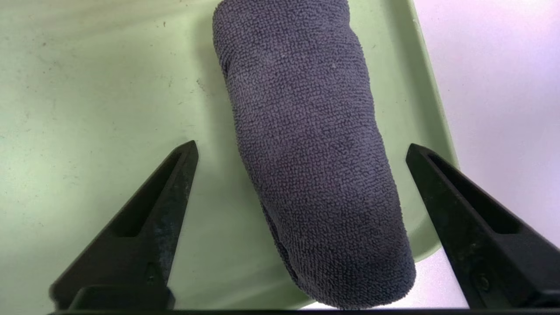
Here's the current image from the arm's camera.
Check if point [455, 69] is closer to camera than point [113, 96]. (Y/N)

N

What depth does the camera see the white table located at [502, 78] at (meters)? A rough figure will do.

0.16 m

At what distance from the camera does point [378, 24] appear (meters)? A rough figure will do.

0.15 m

Estimate the camera's range to point [12, 151]. Use meters. A rough figure will do.

0.12 m

